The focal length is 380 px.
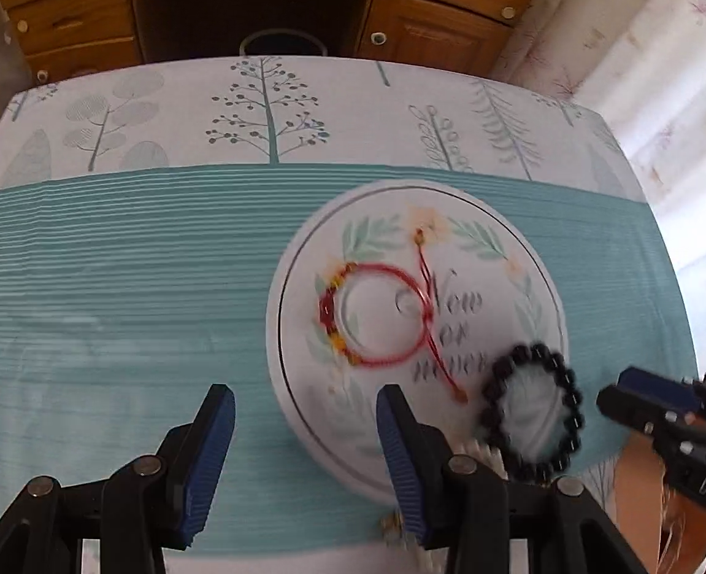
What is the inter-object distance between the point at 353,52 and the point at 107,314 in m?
0.808

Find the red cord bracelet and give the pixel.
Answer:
[381, 362]

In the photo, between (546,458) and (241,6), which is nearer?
(546,458)

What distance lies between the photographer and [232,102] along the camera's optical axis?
24.4 cm

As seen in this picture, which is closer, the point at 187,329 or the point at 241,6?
the point at 187,329

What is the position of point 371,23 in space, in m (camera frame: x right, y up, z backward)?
(0.058, 0.565, -0.667)

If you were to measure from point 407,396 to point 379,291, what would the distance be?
0.062 m

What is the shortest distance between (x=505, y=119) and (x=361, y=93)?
14.2 cm

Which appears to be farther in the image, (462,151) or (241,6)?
(241,6)

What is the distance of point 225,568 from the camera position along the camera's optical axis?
5.71 inches

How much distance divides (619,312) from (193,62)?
16.32 inches

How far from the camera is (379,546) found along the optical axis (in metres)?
0.168

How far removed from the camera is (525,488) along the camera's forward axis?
0.074 meters

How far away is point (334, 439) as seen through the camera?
0.183 m

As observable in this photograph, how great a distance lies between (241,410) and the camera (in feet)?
0.581

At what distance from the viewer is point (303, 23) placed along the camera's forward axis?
2.171 feet

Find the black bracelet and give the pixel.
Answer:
(496, 390)

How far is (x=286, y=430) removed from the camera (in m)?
0.179

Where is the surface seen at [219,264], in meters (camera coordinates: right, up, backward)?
(-0.074, 0.013, -0.201)
